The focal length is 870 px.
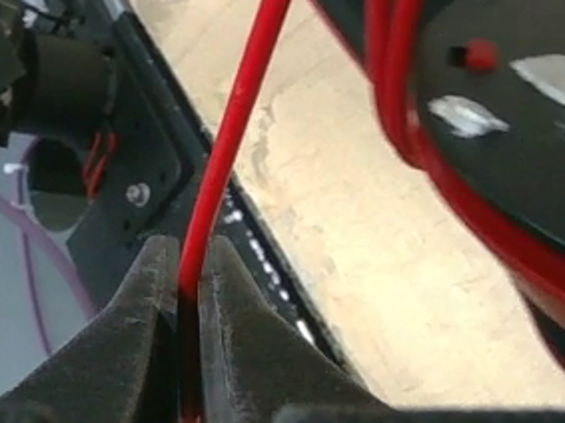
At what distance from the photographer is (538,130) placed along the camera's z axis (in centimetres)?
10.0

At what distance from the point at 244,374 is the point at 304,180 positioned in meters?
0.34

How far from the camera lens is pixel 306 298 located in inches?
16.58

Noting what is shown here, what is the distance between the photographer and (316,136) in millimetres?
421

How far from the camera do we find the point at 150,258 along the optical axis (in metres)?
0.13

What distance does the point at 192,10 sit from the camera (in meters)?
0.49

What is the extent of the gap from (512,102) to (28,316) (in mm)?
522

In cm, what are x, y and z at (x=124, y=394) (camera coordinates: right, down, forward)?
(-1.5, 1.7, 8.1)

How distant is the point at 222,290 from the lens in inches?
4.48

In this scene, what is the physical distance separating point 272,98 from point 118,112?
0.12 meters

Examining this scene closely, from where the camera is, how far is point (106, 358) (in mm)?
90

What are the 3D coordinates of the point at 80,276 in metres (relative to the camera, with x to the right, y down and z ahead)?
(-0.126, 0.040, 0.535)

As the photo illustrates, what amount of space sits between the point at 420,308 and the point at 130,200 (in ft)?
0.65

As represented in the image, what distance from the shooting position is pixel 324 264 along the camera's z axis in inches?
16.21

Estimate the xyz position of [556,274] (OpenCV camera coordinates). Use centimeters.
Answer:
(2.7, 0.6, 8.9)

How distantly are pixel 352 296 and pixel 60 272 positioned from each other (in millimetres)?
238

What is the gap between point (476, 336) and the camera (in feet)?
1.16
